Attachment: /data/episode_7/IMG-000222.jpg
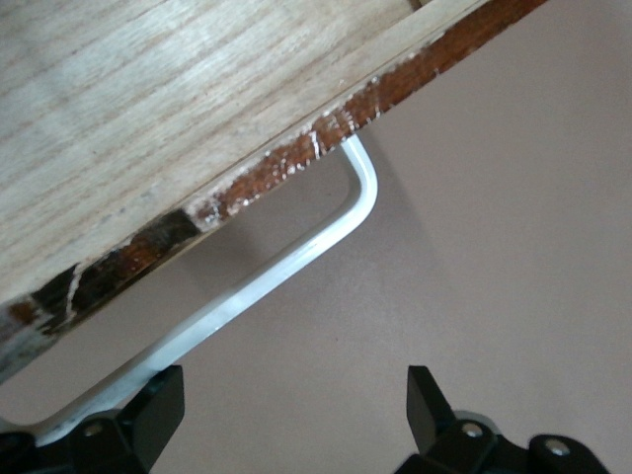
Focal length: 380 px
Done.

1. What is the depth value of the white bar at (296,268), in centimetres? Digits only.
14.1
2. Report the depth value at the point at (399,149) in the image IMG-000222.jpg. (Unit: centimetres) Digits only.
30.0
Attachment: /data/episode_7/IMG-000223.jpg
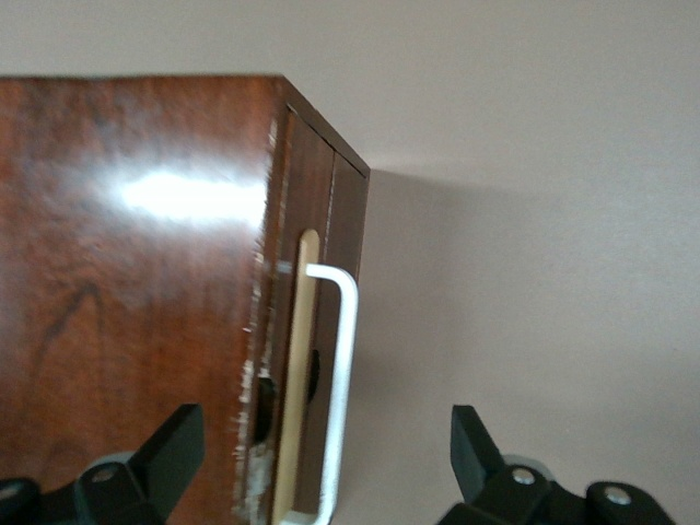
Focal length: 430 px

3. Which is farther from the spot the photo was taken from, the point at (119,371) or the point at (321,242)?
point at (321,242)
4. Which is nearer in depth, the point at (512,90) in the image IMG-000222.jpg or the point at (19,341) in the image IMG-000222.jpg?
point at (19,341) in the image IMG-000222.jpg
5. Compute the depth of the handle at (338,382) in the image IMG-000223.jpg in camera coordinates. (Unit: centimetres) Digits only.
24.6
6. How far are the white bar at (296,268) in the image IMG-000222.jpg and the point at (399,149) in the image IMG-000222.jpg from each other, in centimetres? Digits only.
19.2
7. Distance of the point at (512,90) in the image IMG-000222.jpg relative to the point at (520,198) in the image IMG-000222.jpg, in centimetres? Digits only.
9.1
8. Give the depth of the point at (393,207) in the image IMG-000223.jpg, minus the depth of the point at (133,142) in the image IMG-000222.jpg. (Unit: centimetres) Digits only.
25.5
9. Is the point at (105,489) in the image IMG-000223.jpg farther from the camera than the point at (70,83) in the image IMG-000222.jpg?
no
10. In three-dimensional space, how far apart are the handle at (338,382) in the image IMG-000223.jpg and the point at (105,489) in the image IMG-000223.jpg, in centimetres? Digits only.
15.5
